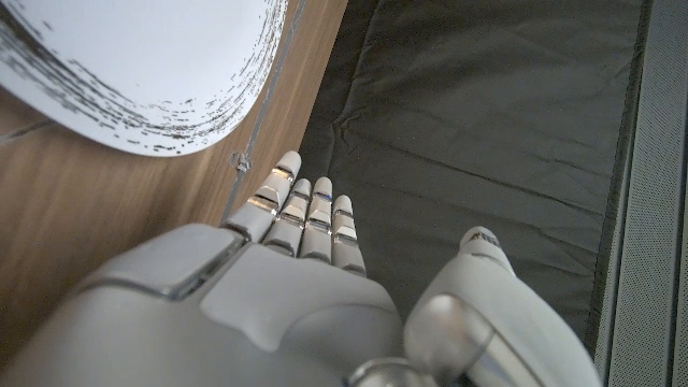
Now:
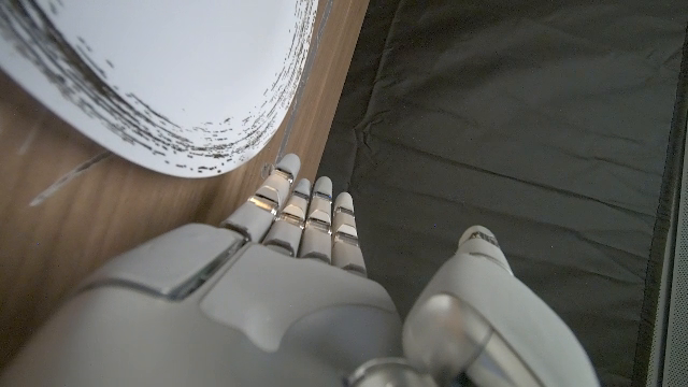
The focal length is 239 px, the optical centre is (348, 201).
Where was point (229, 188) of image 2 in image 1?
[192, 173]
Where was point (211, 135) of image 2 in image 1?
[170, 115]
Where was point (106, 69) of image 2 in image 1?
[43, 30]
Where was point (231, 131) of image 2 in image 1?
[193, 113]
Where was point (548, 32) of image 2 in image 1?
[516, 41]
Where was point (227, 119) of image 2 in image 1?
[189, 100]
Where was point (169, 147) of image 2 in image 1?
[119, 121]
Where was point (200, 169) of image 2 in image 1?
[156, 147]
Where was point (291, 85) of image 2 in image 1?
[262, 72]
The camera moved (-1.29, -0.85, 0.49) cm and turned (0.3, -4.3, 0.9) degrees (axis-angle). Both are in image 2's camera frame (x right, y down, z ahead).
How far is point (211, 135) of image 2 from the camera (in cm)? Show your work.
Same point in image 1: (170, 115)
Lens distortion: small
Corrected for the turn = (170, 115) rotated by (-0.3, 4.3, -0.9) degrees = (196, 123)
Parallax in x = 196 - 211 = -15 px
Pixels from centre = 196 - 348 = -152 px
Depth = (focal length * move right - pixels from centre * move ahead) / parallax = (239 * (-1.29) - (-152) * 0.49) / (-15) = (-308.31 - (-74.48)) / (-15) = -233.83 / (-15) = 15.6 cm
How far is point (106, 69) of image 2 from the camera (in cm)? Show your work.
Same point in image 1: (43, 30)
Lens distortion: small, but non-square pixels can throw off triangulation
Depth: about 8.8 cm
